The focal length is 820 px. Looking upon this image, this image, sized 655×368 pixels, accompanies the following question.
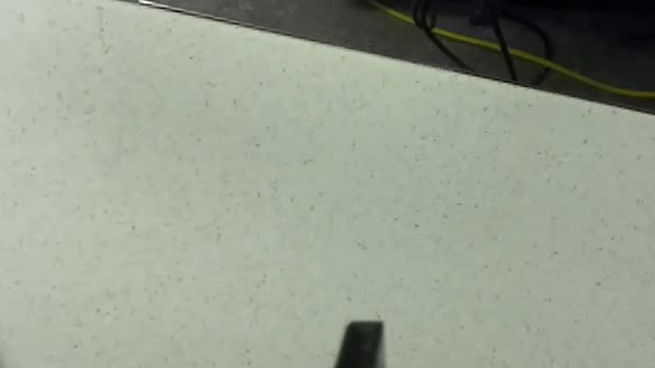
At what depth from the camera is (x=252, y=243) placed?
1.785 ft

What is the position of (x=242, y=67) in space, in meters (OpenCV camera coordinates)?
(-0.052, -0.073, 0.537)

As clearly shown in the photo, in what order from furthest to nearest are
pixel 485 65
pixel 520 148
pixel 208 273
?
1. pixel 485 65
2. pixel 208 273
3. pixel 520 148

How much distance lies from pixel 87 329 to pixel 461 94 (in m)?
0.290

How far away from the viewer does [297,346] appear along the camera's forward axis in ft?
1.782

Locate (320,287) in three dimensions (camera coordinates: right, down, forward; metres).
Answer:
(-0.004, 0.068, 0.539)

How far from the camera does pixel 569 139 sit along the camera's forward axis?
508 mm

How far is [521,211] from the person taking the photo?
1.694 feet

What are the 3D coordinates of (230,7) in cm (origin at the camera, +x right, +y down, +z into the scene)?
(-15.7, -29.3, 143.0)

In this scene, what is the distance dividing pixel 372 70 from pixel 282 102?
6.0 centimetres

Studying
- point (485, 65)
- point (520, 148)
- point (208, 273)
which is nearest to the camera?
point (520, 148)

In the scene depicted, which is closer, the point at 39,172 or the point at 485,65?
the point at 39,172

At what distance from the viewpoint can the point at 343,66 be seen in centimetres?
52.8

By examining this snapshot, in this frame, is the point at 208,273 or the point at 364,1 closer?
the point at 208,273

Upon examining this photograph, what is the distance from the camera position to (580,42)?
4.352ft

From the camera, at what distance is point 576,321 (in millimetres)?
513

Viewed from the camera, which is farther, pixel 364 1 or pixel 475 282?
pixel 364 1

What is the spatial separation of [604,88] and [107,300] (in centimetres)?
100.4

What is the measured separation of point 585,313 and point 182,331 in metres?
0.266

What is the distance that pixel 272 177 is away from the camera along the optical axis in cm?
53.9

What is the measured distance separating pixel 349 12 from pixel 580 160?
0.944 meters

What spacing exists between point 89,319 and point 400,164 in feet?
0.752

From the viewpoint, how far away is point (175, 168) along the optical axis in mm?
548
